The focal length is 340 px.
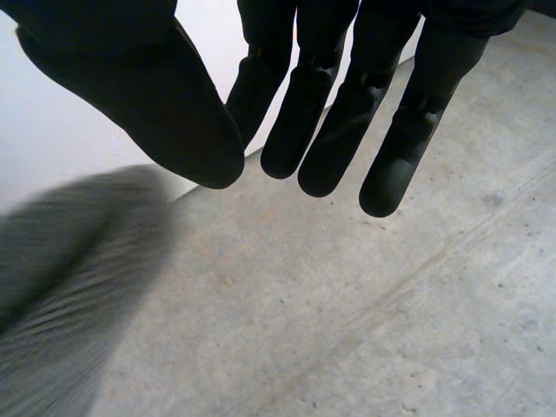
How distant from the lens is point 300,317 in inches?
30.01

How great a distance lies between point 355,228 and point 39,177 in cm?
70.9

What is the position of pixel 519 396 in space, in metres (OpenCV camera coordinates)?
(0.441, 0.345, 0.613)

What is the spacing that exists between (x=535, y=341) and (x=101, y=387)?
2.976 feet

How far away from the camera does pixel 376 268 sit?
791mm

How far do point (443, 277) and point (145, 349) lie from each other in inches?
27.32

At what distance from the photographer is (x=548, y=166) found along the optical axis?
855 millimetres

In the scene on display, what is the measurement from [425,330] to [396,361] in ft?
0.292

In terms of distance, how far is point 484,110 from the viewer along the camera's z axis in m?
0.991

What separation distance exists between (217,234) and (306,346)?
368 millimetres

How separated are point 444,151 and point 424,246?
11.92 inches

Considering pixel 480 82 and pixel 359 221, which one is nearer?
pixel 359 221

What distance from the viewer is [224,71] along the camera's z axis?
83.0cm

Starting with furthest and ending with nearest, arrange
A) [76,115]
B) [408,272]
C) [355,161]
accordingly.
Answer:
1. [355,161]
2. [408,272]
3. [76,115]

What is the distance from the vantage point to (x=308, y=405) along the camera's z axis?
2.184ft

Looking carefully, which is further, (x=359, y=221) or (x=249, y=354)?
(x=359, y=221)

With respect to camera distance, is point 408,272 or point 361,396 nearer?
point 361,396

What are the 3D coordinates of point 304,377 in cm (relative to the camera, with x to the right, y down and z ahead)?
(6.0, 35.0, 69.4)

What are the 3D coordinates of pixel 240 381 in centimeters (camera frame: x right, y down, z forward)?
(-7.3, 36.8, 71.2)

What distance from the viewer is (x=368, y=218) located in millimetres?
866

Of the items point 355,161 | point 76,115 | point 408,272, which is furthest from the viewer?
point 355,161

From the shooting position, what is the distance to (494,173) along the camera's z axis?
872mm

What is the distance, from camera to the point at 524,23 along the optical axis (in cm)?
117.2
